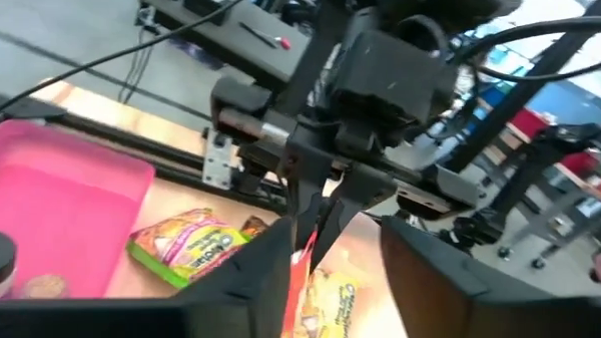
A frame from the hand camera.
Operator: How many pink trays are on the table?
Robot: There is one pink tray, on the left side.
Operator: Between pixel [313, 259] and the pink bin at [57, 212], which is at greater depth?
Robot: the pink bin at [57, 212]
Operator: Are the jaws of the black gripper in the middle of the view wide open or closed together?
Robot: The jaws are closed together, or nearly so, at their tips.
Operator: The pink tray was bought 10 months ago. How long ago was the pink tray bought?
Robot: 10 months ago
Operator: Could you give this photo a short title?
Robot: Robot arm among snack packets
